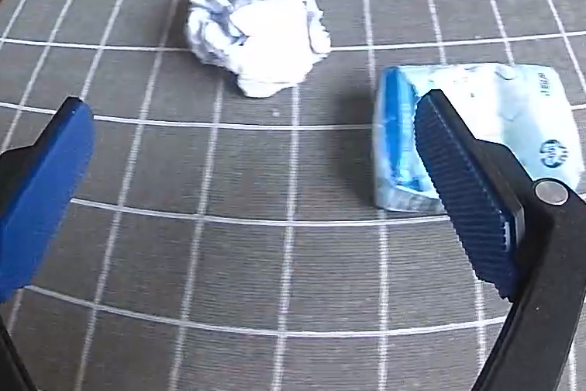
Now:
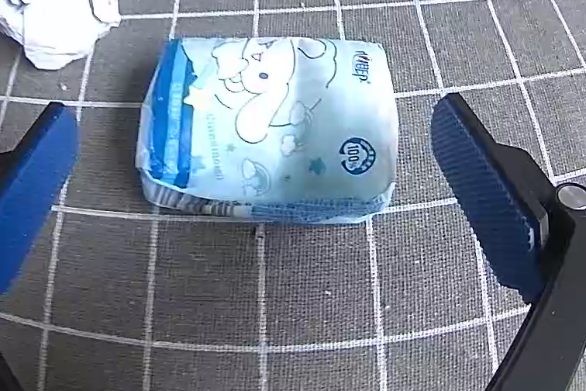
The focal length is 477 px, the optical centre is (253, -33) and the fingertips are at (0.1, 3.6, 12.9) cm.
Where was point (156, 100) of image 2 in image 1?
[388, 119]
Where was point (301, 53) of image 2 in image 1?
[498, 76]
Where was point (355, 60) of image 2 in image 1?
[539, 80]
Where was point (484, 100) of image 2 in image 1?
out of view
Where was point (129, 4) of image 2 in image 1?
[332, 37]
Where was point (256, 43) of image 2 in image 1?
[463, 69]
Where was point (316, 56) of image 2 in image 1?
[511, 77]
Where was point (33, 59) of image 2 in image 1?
[245, 88]
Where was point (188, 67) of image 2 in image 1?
[411, 90]
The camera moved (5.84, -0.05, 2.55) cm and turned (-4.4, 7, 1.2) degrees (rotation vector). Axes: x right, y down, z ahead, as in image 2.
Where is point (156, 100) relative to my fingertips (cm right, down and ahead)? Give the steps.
Same point in image 1: (388, 119)
Lens distortion: too large to triangulate
Depth ≈ 14.0 cm
Right of the camera ≈ -3.0 cm
Down from the camera ≈ 4.1 cm
From the fingertips = (right, down, depth) - fingertips = (-3.0, 4.1, 14.0) - (0.1, 3.6, 12.9) = (-3.1, 0.5, 1.1) cm
Would the fingertips close on that exact spot? maybe
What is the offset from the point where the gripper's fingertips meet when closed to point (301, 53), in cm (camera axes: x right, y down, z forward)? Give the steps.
Same point in image 1: (498, 76)
Lens distortion: too large to triangulate
Depth ≈ 14.8 cm
Right of the camera = (x - centre x) × depth / focal length = (301 - 253) × 14.8 / 477 = 1.5 cm
Down from the camera = (y - centre y) × depth / focal length = (53 - (-33)) × 14.8 / 477 = 2.7 cm
From the fingertips = (right, down, depth) - fingertips = (1.5, 2.7, 14.8) - (0.1, 3.6, 12.9) = (1.4, -0.9, 1.9) cm
Would the fingertips close on that exact spot? no
